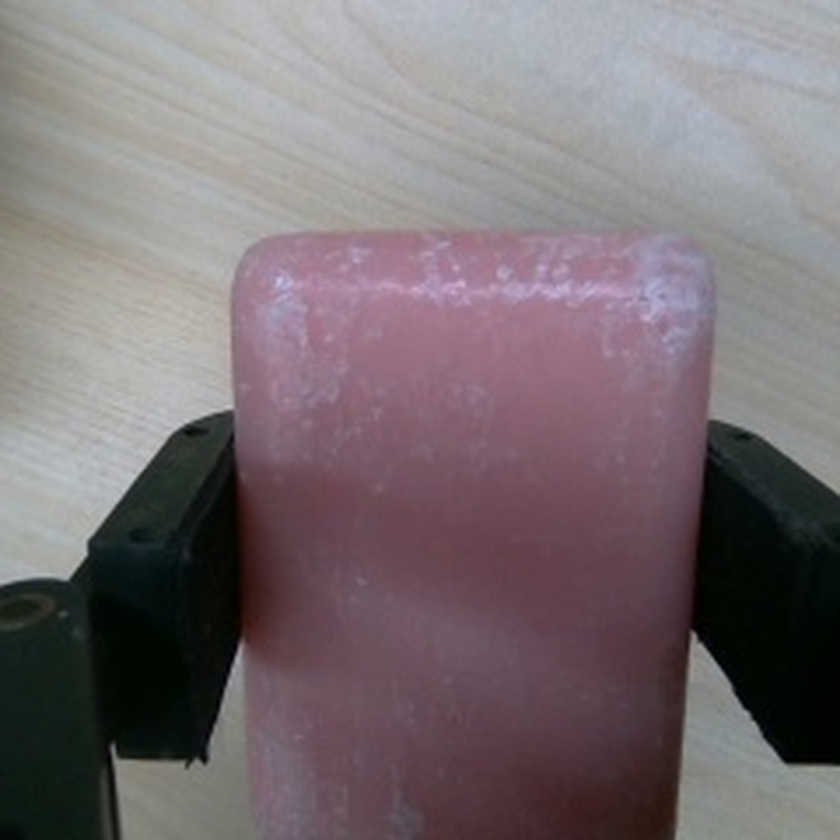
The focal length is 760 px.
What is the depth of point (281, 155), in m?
0.150
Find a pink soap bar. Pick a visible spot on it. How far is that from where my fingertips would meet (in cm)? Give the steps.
Where the fingertips would meet: pixel (454, 463), depth ≈ 11.2 cm
Pink soap bar: pixel (474, 365), depth ≈ 7.6 cm
Forward = object depth - fingertip depth = 7.6 - 11.2 = -3.6 cm
Right of the fingertips ≈ -0.1 cm
Down from the fingertips ≈ -1.2 cm
Distance = √(forward² + right² + down²) = √((-3.6)² + (-0.1)² + (-1.2)²) = 3.8 cm
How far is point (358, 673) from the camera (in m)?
0.083
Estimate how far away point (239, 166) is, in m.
0.151
